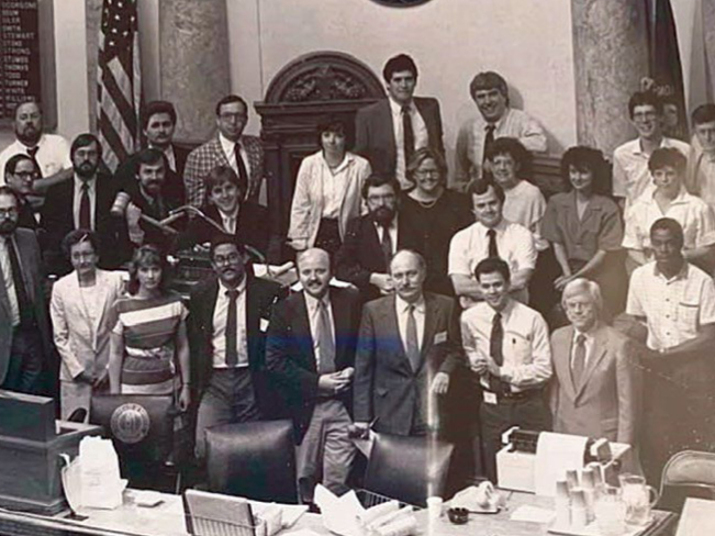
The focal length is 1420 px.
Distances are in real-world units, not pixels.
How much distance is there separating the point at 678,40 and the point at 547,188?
729mm

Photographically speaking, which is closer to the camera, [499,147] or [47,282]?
[499,147]

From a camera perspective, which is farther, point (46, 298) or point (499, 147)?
point (46, 298)

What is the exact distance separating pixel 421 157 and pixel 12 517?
249cm

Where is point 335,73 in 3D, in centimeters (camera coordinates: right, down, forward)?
(-9, -79, 574)

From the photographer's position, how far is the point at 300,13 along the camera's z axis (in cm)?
576

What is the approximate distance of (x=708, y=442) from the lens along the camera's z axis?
17.0 ft

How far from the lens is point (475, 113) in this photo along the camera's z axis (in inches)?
216

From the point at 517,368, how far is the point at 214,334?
136cm

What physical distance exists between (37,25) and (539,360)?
2.66m

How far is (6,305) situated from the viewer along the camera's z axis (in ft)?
21.3

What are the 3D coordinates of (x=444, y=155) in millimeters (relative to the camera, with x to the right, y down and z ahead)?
(339, -440, 5550)

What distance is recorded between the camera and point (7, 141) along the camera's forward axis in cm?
637

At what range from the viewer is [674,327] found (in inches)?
206

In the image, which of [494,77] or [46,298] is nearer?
[494,77]

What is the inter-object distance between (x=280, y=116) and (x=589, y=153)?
1.31 metres

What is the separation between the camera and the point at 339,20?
5710mm

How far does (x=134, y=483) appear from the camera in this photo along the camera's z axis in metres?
6.28

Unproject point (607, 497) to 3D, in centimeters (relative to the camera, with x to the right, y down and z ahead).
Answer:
(94, 86, 532)

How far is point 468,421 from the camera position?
561cm

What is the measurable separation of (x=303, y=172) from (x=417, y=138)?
526 mm
